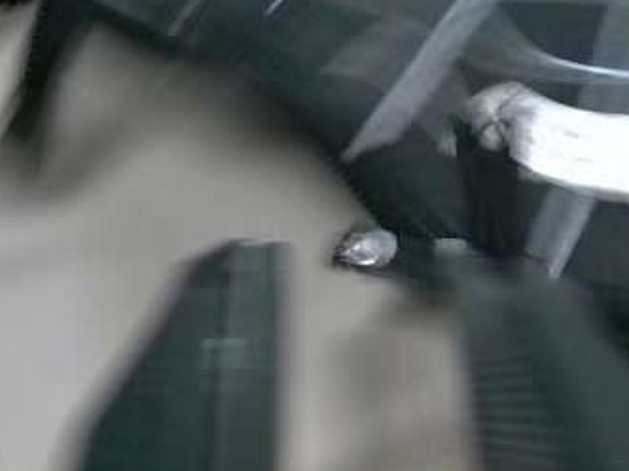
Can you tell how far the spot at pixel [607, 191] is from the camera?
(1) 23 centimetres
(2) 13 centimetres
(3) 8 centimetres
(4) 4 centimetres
2

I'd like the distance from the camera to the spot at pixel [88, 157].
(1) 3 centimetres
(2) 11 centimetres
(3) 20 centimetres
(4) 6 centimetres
3

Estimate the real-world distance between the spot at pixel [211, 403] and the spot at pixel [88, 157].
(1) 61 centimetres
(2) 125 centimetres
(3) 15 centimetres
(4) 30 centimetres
3

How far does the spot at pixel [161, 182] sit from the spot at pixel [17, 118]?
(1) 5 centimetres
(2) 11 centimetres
1

